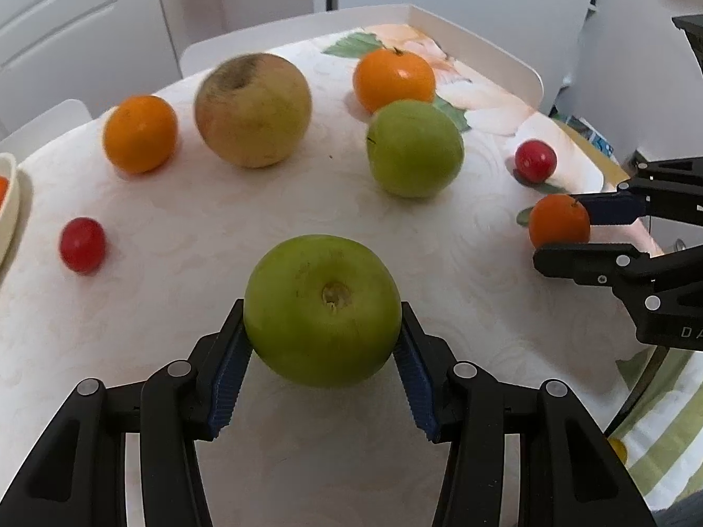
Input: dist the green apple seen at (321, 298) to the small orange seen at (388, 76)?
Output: The distance is about 16.5 cm.
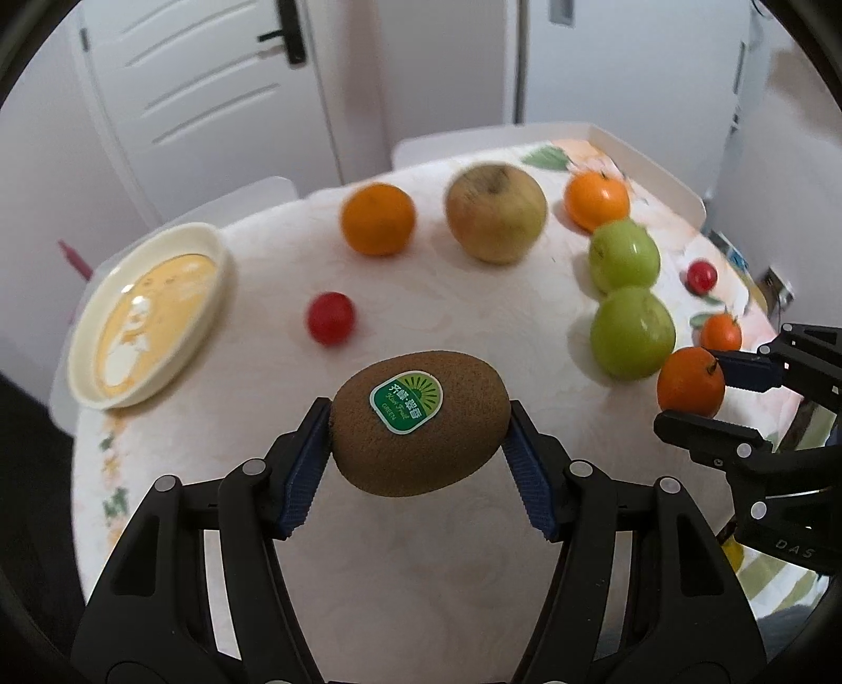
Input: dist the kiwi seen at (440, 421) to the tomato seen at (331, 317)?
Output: The distance is about 11.2 cm.
